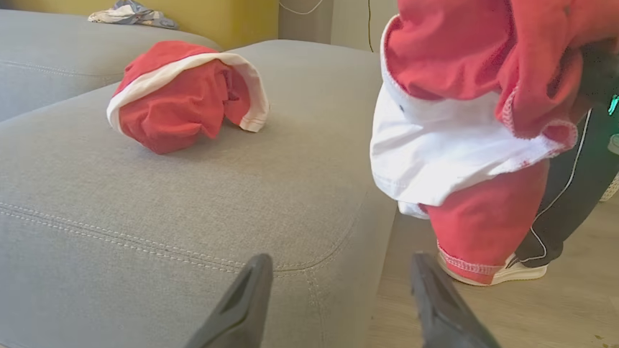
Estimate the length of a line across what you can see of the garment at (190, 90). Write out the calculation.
Real span ≈ 16.7 cm
Edges: (107, 111), (258, 74)
Span in the image = √((258 - 107)² + (111 - 74)²) = 155 px
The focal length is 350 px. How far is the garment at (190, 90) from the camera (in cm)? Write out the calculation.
Distance from the camera = focal length · real span / span in the image = 350 · 16.7 / 155 = 37.7 cm
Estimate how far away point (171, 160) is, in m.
0.388
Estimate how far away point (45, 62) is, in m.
0.731
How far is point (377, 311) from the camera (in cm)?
73.6
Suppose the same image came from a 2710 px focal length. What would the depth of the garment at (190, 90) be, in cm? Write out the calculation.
Distance from the camera = focal length · real span / span in the image = 2710 · 16.7 / 155 = 292.0 cm
